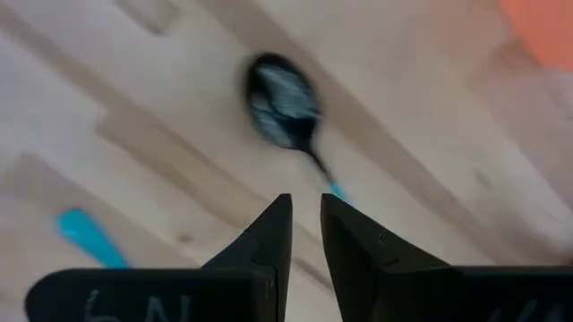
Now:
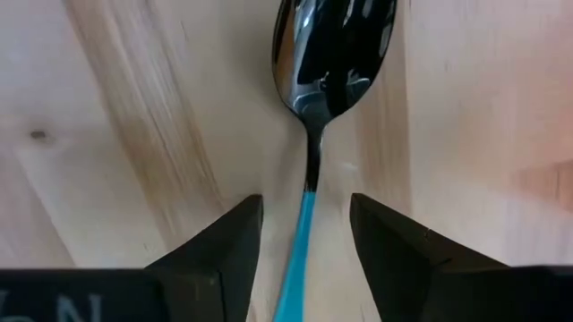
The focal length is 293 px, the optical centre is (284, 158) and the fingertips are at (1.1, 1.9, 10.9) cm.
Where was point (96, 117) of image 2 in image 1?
[205, 216]
